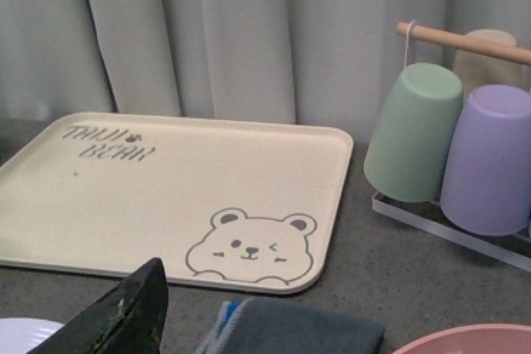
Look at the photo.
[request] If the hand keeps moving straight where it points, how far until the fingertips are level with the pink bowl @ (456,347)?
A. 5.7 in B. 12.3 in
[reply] A
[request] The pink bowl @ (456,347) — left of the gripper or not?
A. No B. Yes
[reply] A
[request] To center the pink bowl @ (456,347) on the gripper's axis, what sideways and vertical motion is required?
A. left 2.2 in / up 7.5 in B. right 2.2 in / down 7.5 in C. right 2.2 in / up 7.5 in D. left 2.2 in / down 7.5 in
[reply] B
